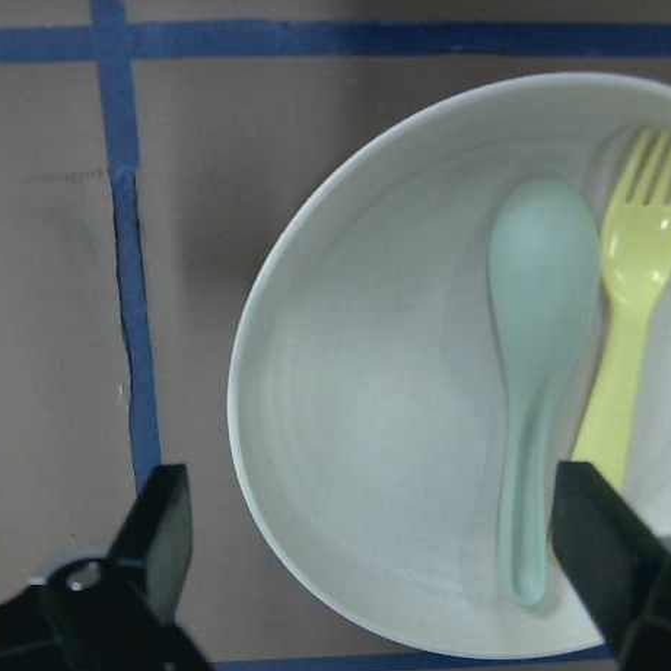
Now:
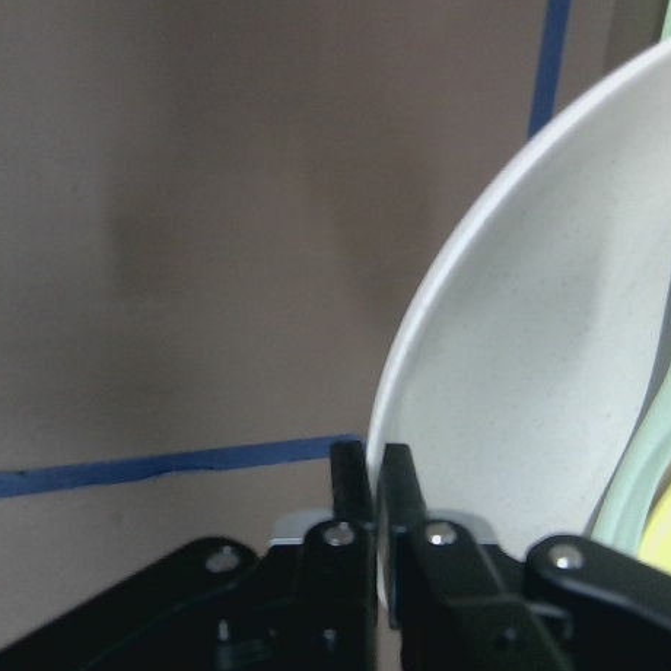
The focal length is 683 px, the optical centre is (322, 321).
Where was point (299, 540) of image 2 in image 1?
on the gripper
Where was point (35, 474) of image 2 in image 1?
[300, 27]
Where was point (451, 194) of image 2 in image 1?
out of view
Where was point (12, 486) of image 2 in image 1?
[273, 40]
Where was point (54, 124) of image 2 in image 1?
out of view
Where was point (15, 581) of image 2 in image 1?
[267, 176]
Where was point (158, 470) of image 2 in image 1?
[439, 44]
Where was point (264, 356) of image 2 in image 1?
out of view
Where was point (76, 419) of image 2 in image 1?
out of view
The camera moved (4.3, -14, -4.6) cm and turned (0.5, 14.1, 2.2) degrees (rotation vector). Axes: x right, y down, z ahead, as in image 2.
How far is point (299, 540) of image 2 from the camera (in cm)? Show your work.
In image 1: it moves with the camera, so can't triangulate
Estimated depth ≈ 11.2 cm
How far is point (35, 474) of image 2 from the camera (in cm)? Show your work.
In image 1: (300, 27)
Lens distortion: small
Corrected for the turn = (300, 27) rotated by (-0.5, -14.1, -2.2) degrees = (115, 26)
Disparity in y = 26 - 474 = -448 px
Pixels from centre = 26 - 321 = -295 px
Depth = (focal length × move down - pixels from centre × move ahead) / disparity = (683 × (-14) - (-295) × (-4.6)) / (-448) = (-9562 - 1357) / (-448) = -10919 / (-448) = 24.4 cm
